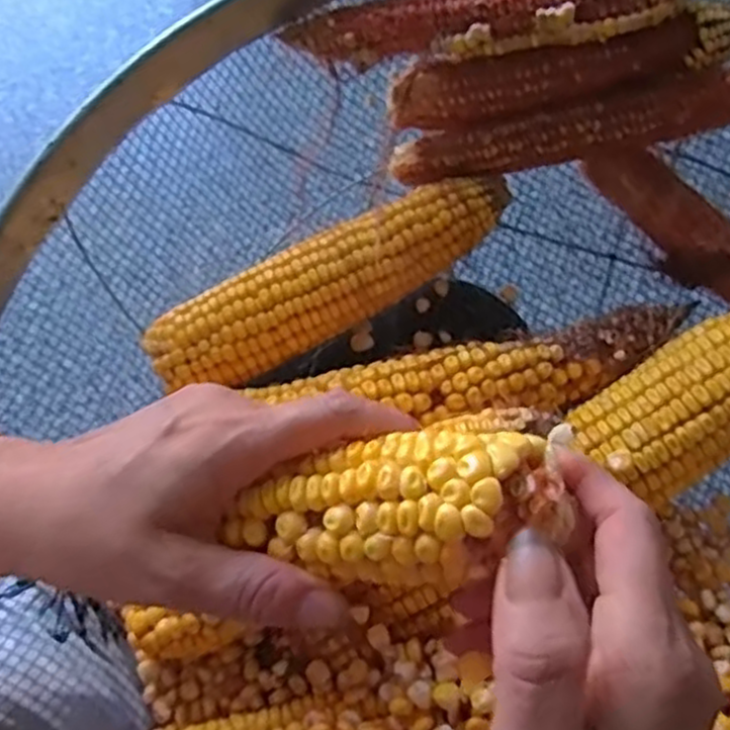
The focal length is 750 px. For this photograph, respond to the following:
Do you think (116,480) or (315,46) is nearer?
(116,480)

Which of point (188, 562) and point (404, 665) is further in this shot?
point (404, 665)

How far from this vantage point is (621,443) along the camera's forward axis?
1.028 feet

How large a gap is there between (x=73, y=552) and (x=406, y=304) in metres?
0.21

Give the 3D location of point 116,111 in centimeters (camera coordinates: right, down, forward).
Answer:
(-11.4, -11.7, 34.6)

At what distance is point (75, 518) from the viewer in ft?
0.76

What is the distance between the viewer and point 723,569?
1.093ft

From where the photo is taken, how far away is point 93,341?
370mm

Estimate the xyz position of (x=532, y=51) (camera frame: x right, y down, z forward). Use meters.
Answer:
(0.077, -0.145, 0.341)

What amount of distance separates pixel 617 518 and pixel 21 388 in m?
0.27

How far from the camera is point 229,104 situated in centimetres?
37.3

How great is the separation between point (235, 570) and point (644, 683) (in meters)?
0.12

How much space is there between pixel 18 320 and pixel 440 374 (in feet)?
0.64

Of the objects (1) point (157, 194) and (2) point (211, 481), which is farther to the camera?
(1) point (157, 194)

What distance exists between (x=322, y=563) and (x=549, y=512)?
0.07 meters

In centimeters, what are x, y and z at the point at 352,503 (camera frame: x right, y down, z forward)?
(-0.4, 4.2, 23.4)

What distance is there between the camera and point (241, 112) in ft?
1.23

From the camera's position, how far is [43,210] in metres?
0.34

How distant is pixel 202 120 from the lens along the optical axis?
373 millimetres

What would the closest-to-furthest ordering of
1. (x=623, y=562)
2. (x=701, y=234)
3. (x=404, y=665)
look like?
1. (x=623, y=562)
2. (x=404, y=665)
3. (x=701, y=234)

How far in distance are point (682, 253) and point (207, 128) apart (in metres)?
0.24

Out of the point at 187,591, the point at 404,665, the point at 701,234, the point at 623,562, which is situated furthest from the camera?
the point at 701,234

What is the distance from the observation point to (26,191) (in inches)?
13.02
